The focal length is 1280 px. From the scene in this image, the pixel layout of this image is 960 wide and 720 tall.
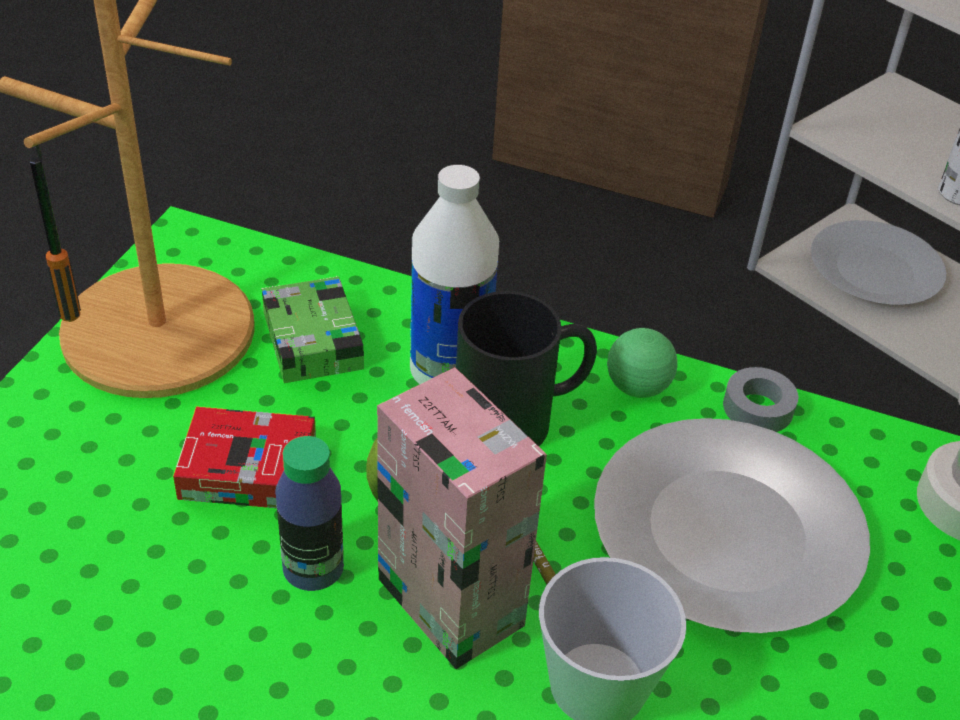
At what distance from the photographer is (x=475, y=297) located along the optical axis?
975mm

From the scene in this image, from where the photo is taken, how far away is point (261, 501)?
940mm

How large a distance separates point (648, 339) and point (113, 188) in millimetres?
1501

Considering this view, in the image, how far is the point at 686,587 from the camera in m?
0.900

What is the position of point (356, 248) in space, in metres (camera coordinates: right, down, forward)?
(-0.210, -0.190, 2.177)

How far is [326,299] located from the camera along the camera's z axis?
1.075 m

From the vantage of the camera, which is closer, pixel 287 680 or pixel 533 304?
pixel 287 680

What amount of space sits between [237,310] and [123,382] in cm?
12.0

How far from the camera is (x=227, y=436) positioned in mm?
958

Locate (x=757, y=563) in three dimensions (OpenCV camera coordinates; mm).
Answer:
(201, 147, 926)

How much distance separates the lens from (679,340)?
2.048 m

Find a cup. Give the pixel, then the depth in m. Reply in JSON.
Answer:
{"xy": [608, 636], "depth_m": 0.863}

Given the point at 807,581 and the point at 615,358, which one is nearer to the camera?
the point at 807,581

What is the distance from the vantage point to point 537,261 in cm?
217.6

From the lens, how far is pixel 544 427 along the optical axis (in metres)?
0.995

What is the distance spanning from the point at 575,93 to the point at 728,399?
129.4 centimetres

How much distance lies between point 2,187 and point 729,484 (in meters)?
1.685

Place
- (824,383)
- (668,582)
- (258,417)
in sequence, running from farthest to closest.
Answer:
(824,383) > (258,417) > (668,582)
